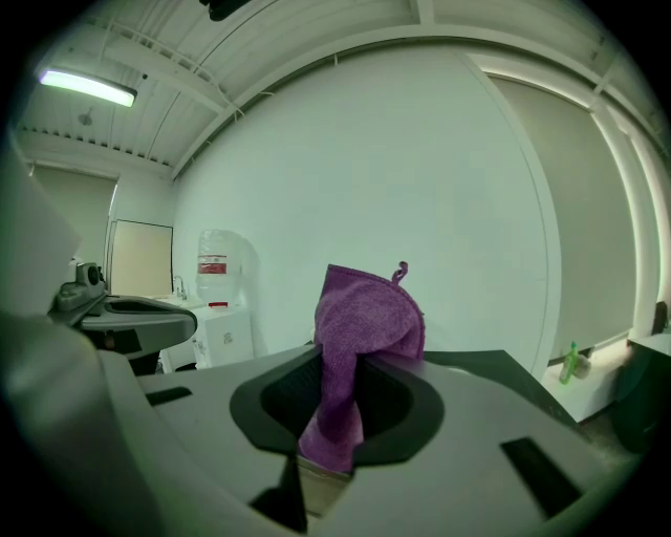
Comparing how far the point at (x=334, y=181) and the cloth at (x=356, y=326) are from the camera, the nearer is the cloth at (x=356, y=326).
Comparing how far the point at (x=232, y=157) and the point at (x=224, y=336) are from the camera, the nearer is the point at (x=224, y=336).
Comparing how far the point at (x=301, y=134) and the point at (x=391, y=250) are from the camera, the nearer is the point at (x=391, y=250).
Comparing how far the point at (x=198, y=340) and the point at (x=468, y=343) are from the camera, the nearer is the point at (x=468, y=343).
The real-world distance between the point at (x=301, y=134) and the cloth at (x=356, y=326) is approximately 111.2 cm.
